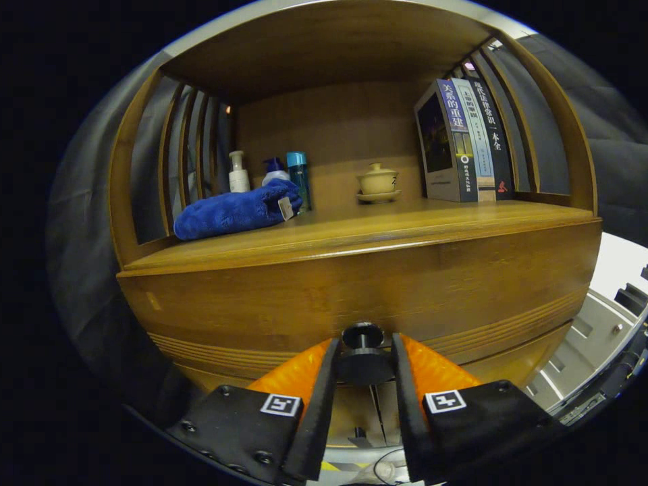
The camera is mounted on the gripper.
[request] Find the depth of the blue towel at 233,210. Answer in cm. Return JSON.
[reply] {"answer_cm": 26.8}
[request] Is pixel 245,145 farther from the camera than pixel 493,386? Return JSON.
[reply] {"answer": true}
[request] Can you tell me which is farther away, pixel 467,310 or pixel 396,117? Return JSON.
[reply] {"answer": "pixel 396,117"}
[request] For this image, determine the depth of pixel 507,130. Answer in cm. Return JSON.
[reply] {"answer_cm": 21.5}
[request] In this photo, does pixel 244,226 lie less than 61cm from the point the shot was taken from? Return JSON.
[reply] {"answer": true}
[request] Say whether pixel 339,310 is located less than 7.5cm from the camera that shot this. Return JSON.
[reply] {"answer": false}
